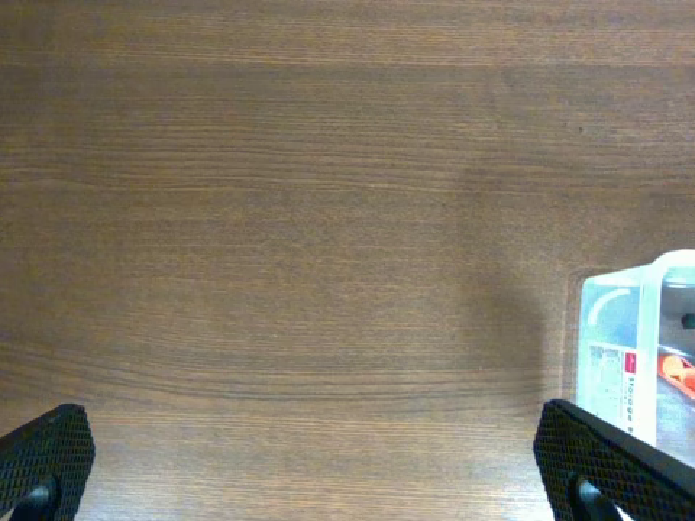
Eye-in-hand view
Robot, how far are your fingertips from the orange socket rail at pixel (678, 371) (centimetres)? Digits only.
35.2

